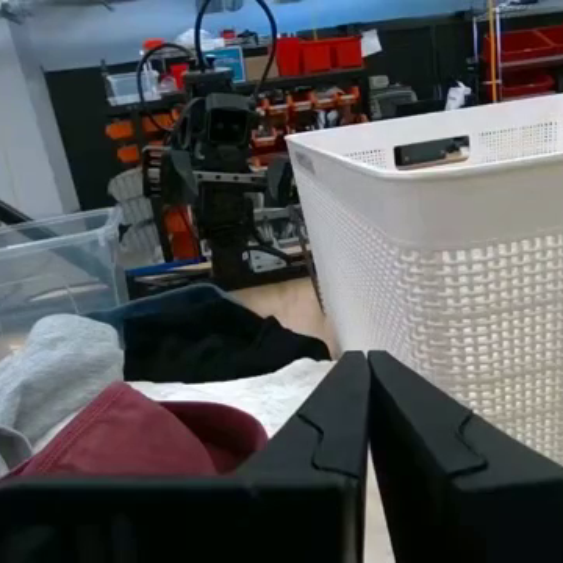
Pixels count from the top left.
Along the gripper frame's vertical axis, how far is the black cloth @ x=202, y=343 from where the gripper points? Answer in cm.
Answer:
Move the gripper 15.0 centimetres down.
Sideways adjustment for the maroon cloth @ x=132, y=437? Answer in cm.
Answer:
8.5 centimetres to the left, approximately.
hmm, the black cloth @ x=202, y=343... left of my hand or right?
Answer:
Left.
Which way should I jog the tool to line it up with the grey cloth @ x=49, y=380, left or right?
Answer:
The grey cloth @ x=49, y=380? left.
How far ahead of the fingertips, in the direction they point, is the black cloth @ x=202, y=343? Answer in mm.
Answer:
Roughly 304 millimetres ahead of the tips.
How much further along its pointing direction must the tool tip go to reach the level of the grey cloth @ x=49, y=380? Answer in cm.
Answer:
Close to 18.1 centimetres.
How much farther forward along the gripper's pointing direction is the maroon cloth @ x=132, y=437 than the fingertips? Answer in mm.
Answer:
It's 75 millimetres.
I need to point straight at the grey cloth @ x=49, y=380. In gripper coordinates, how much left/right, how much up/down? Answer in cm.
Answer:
Go 17.9 centimetres to the left and 11.3 centimetres down.
